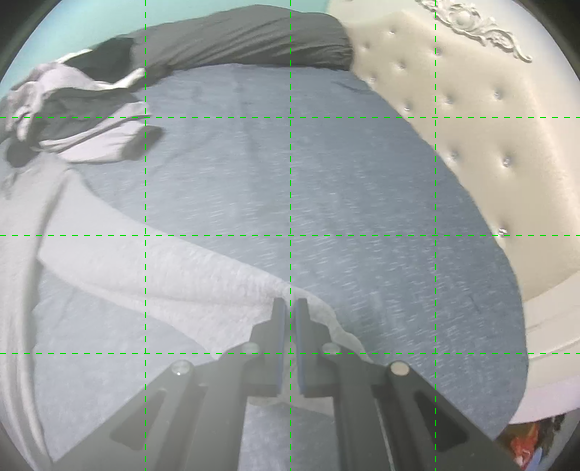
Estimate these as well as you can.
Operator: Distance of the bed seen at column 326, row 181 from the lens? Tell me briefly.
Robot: Around 314 mm.
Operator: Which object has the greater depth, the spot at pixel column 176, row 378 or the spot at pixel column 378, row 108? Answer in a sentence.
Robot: The more distant is the spot at pixel column 378, row 108.
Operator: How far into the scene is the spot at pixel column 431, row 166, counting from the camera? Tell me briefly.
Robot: Roughly 368 mm from the viewpoint.
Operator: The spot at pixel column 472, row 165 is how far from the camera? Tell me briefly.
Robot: Depth: 320 mm.
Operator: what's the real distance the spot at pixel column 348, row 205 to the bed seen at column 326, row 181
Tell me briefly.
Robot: About 49 mm apart.
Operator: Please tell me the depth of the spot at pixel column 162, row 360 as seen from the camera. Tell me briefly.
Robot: 179 mm, roughly.
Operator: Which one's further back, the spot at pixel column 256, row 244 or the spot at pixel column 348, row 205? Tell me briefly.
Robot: Farther: the spot at pixel column 348, row 205
